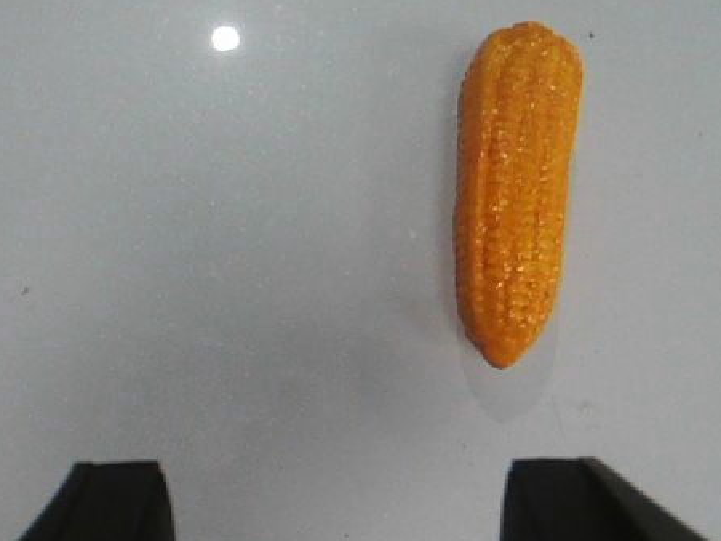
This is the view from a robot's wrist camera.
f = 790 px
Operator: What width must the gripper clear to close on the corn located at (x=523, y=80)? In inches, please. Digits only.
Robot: 1.6
